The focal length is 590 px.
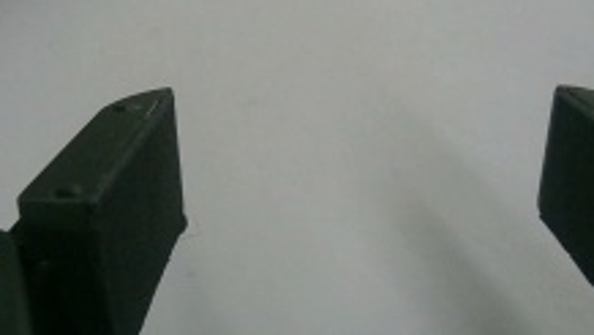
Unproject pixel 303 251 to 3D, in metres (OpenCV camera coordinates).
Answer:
(0.002, 0.024, 0.169)

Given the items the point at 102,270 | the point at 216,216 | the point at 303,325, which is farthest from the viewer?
the point at 216,216

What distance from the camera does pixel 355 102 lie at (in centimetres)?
18.9

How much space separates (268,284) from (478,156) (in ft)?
0.226

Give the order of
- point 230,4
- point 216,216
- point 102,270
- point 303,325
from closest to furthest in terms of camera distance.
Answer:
point 102,270 → point 303,325 → point 216,216 → point 230,4

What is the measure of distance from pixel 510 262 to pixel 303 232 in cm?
5.7

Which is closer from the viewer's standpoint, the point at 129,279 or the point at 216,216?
the point at 129,279

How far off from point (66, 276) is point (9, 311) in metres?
0.012

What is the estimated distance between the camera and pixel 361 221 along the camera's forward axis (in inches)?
6.60

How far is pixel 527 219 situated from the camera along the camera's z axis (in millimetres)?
152

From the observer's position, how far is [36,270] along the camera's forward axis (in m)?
0.075

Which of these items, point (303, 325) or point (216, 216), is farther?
point (216, 216)

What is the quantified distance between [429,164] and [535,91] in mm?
38

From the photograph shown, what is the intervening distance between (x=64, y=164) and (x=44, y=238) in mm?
11

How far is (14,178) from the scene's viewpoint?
0.222m

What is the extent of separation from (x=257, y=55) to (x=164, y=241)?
12.6 centimetres

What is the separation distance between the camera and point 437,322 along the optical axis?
0.147m

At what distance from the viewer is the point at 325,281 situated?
16.2cm

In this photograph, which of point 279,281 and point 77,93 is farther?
point 77,93

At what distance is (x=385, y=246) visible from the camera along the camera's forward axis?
0.161 m

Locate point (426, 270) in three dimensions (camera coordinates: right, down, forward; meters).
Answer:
(0.034, 0.027, 0.154)

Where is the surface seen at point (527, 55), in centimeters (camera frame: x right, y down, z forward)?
(7.0, -3.4, 17.7)

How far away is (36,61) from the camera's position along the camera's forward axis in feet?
0.832
